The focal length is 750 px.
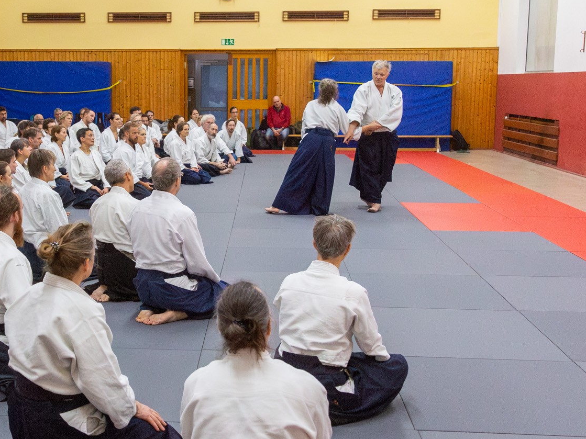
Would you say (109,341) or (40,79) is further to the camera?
(40,79)

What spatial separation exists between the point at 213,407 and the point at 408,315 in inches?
129

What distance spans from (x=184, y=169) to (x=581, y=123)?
6.99 m

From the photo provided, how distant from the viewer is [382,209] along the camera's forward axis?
9974 mm

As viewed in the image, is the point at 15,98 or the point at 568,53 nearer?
the point at 568,53

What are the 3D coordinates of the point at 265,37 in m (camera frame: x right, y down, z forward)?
(-0.70, -4.44, 18.30)

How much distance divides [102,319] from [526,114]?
15017mm

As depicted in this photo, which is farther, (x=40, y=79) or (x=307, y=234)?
(x=40, y=79)

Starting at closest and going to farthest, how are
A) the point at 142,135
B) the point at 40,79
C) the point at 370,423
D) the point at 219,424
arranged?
the point at 219,424
the point at 370,423
the point at 142,135
the point at 40,79

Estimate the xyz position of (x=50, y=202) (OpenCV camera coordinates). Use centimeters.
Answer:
(-203, -14, 607)

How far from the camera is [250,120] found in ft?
61.6

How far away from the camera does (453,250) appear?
7.73 metres

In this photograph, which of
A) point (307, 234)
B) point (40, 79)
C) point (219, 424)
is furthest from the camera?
point (40, 79)

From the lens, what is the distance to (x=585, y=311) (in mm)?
5877

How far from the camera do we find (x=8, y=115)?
18452 mm

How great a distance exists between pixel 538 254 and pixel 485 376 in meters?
3.42

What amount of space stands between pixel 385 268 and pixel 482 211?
141 inches

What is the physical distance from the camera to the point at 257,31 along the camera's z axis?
18.3 metres

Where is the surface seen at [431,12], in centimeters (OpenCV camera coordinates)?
(320, -491, 1832)

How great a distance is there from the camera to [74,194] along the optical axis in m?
9.88

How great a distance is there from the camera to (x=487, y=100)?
18.7m

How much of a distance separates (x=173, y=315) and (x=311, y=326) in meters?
1.82

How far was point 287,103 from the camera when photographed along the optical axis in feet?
60.9
